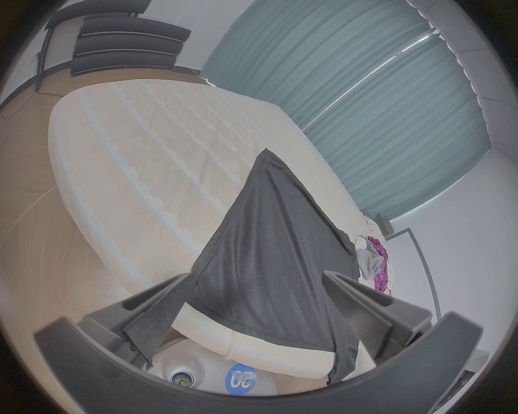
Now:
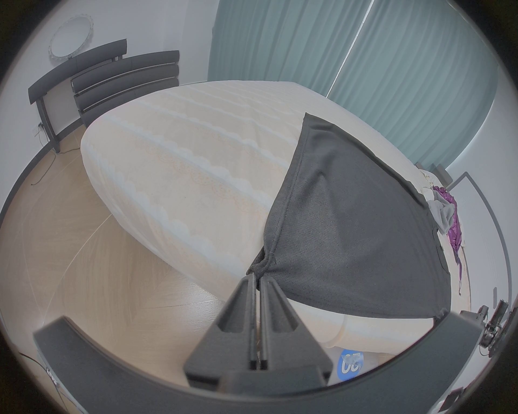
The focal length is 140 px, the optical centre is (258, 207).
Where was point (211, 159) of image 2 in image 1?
[152, 188]
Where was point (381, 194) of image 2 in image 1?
[301, 244]
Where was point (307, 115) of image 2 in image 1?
[265, 151]
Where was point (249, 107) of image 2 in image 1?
[214, 130]
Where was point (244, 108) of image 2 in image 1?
[208, 130]
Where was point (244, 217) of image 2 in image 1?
[164, 249]
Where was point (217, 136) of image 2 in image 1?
[166, 161]
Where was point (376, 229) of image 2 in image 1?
[281, 276]
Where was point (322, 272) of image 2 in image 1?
[215, 304]
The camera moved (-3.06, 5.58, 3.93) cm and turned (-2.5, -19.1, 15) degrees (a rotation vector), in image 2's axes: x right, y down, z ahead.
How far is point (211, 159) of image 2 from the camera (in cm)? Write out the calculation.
In image 1: (152, 188)
Lens distortion: too large to triangulate
Depth ~ 16.3 cm
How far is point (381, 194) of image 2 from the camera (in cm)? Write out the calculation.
In image 1: (301, 244)
Lens distortion: too large to triangulate
Depth ~ 21.8 cm
